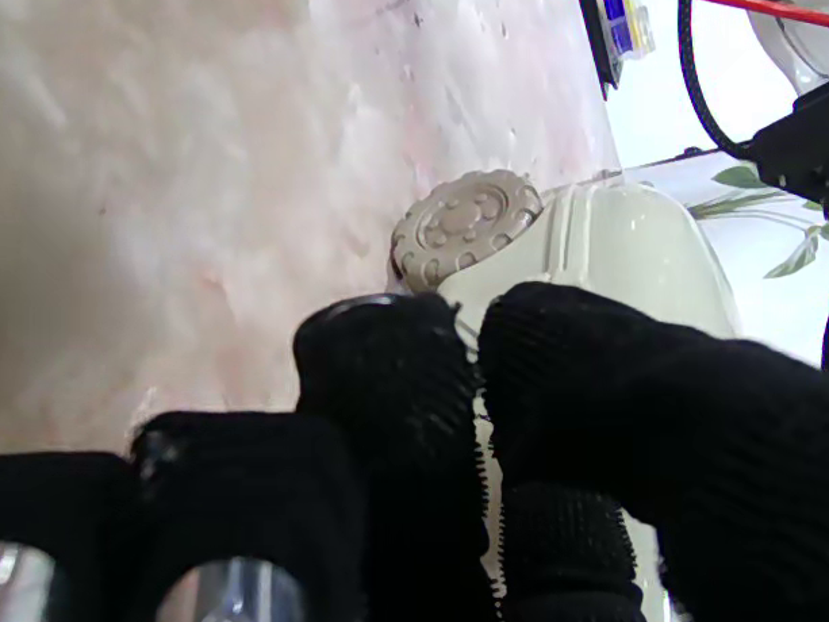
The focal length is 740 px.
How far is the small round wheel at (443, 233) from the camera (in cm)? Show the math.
Actual size: about 6.1 cm
Opposite edges: (390, 266), (529, 181)
Size in pixels = sqrt((529 - 390)^2 + (266 - 181)^2) = 163 px
Depth = focal length * actual size / size in pixels = 740 * 6.1 / 163 = 27.7 cm
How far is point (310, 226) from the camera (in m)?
0.241
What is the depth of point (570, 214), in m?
0.243
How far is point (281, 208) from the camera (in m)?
0.226
